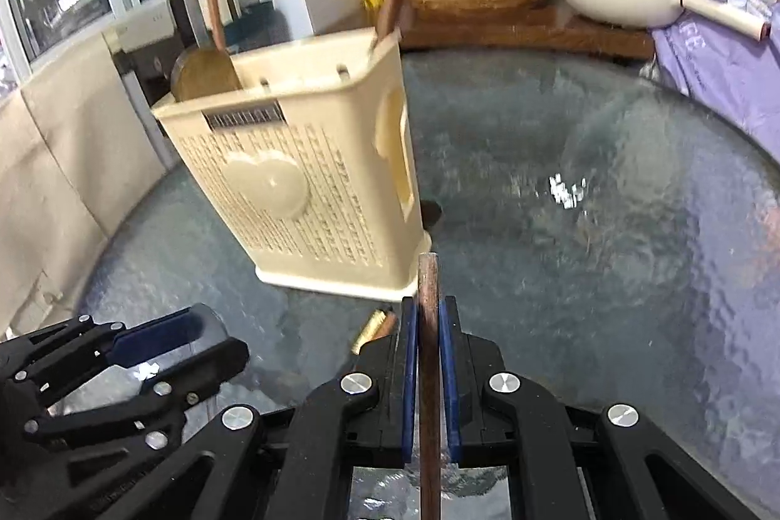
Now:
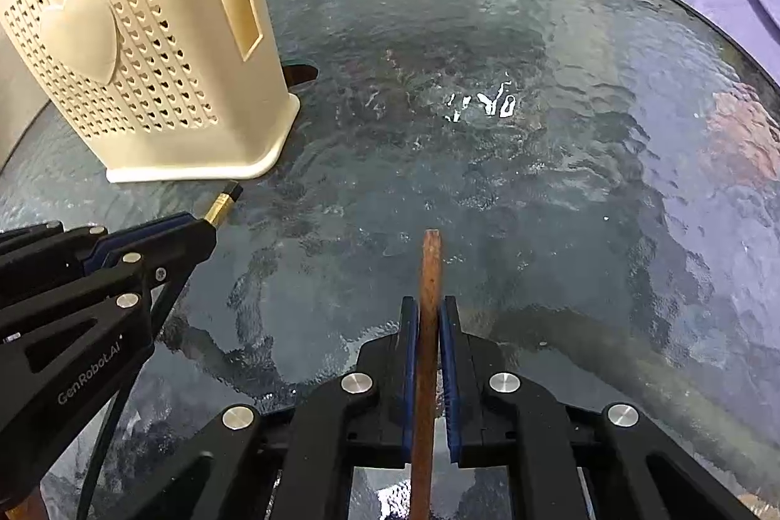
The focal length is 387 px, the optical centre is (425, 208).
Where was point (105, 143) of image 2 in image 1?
[266, 254]
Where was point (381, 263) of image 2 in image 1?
hidden
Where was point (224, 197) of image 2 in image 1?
[380, 314]
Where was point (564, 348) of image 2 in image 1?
hidden
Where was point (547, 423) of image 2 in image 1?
on the gripper
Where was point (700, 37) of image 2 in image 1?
[747, 158]
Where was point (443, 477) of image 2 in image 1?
hidden
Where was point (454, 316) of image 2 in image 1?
on the gripper
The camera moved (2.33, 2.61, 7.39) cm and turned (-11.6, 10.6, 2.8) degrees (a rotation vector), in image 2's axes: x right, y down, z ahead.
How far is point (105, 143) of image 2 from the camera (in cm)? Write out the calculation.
Same point in image 1: (266, 254)
Lens distortion: too large to triangulate
Depth by eye ≈ 16.2 cm
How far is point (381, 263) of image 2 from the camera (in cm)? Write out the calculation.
Same point in image 1: hidden, so can't triangulate
Depth by eye ≈ 15.0 cm
